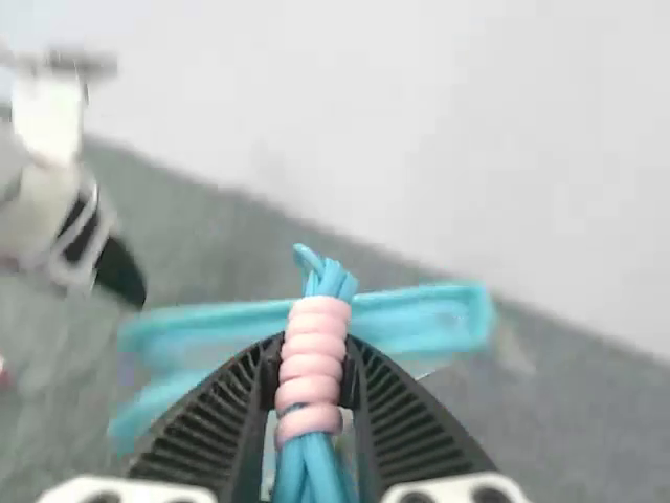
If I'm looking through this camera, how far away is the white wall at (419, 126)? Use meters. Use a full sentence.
Measured from the camera, the white wall at (419, 126) is 0.498 meters away.
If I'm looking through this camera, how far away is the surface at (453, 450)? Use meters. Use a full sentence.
Measured from the camera, the surface at (453, 450) is 0.084 meters away.
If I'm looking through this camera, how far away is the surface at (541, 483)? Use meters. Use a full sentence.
Measured from the camera, the surface at (541, 483) is 0.400 meters away.
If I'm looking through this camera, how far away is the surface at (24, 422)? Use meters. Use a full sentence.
Measured from the camera, the surface at (24, 422) is 0.309 meters away.
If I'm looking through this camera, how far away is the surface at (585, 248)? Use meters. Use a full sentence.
Measured from the camera, the surface at (585, 248) is 0.543 meters away.
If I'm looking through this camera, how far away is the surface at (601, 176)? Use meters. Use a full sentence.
Measured from the camera, the surface at (601, 176) is 0.499 meters away.
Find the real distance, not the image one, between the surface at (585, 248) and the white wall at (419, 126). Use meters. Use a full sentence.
The vector from the surface at (585, 248) to the white wall at (419, 126) has a length of 0.240 meters.
